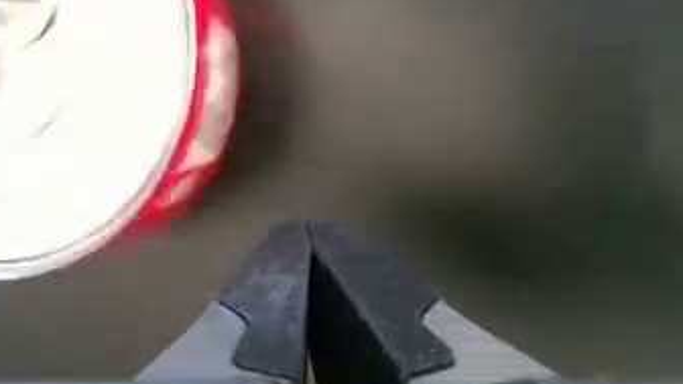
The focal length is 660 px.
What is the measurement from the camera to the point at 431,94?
141mm

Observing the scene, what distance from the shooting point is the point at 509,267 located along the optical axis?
0.142 metres

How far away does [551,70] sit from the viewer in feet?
0.442

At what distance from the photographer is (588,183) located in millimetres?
136

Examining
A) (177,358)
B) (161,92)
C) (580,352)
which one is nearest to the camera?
(177,358)

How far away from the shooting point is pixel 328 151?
149 millimetres

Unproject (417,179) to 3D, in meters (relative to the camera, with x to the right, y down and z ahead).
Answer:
(0.016, -0.003, 0.145)

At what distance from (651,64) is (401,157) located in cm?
5.0

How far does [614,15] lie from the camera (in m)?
0.130

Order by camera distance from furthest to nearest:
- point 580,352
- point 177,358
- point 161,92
point 580,352 → point 161,92 → point 177,358

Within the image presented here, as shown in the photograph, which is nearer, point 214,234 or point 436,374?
point 436,374

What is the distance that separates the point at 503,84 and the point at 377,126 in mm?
27

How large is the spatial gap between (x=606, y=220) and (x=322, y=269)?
73 mm

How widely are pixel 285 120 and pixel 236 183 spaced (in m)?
0.020

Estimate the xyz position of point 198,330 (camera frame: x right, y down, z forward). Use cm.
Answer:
(-1.5, 1.4, 6.7)

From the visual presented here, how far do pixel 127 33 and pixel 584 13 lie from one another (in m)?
0.088

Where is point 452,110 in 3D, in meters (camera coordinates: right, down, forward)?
(0.023, -0.017, 0.141)

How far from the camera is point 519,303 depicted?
143 millimetres

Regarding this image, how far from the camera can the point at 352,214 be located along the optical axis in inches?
5.90

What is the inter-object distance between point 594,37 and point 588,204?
0.106 feet

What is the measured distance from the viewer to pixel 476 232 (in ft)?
0.470

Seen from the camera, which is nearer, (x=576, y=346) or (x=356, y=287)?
(x=356, y=287)
